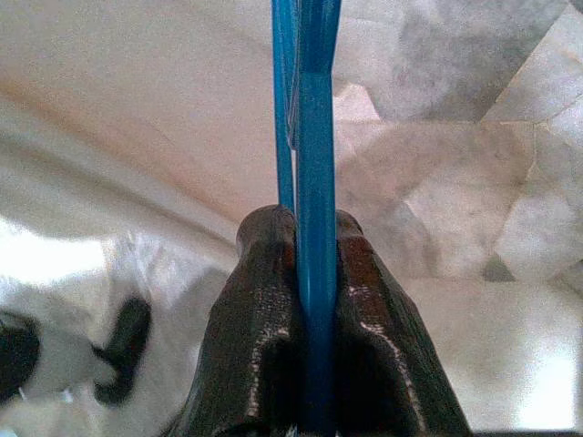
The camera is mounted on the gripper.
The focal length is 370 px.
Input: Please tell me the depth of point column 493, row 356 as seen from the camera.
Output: 0.633 metres
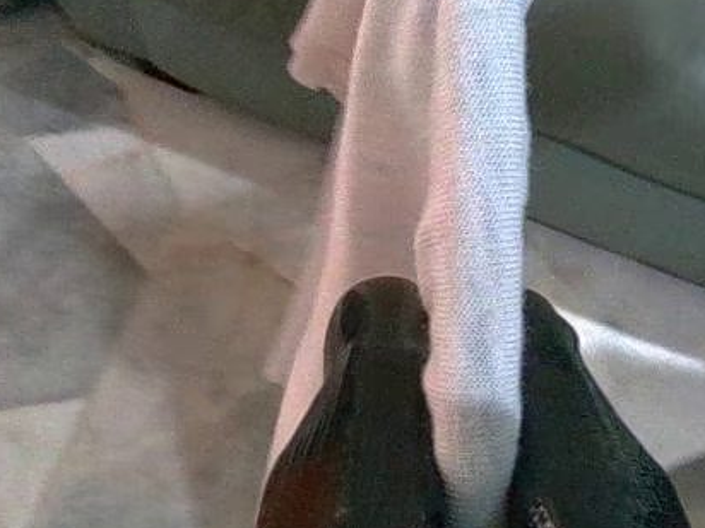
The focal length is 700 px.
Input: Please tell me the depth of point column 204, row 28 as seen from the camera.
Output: 0.974 metres
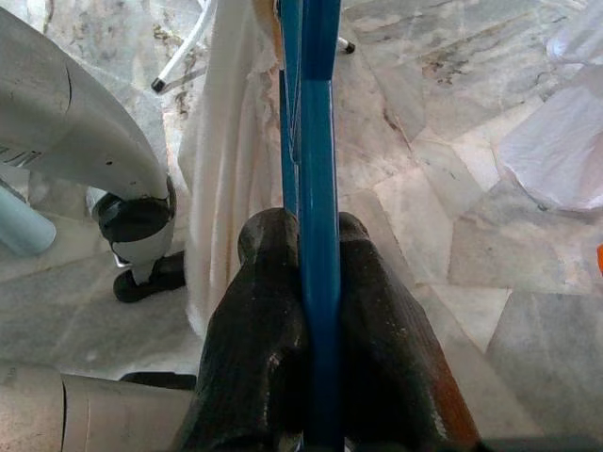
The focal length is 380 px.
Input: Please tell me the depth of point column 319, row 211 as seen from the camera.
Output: 0.065 metres
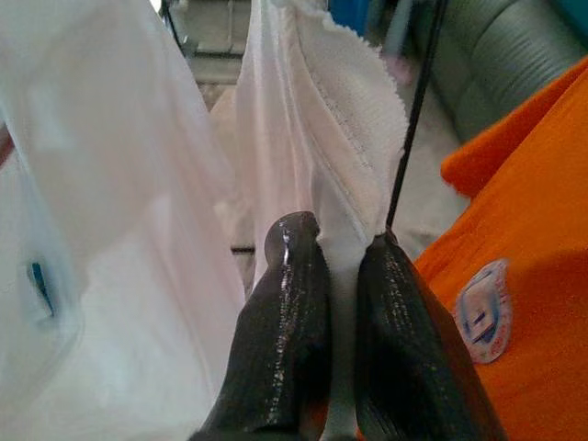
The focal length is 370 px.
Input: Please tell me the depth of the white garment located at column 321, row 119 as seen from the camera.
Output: 0.068 metres
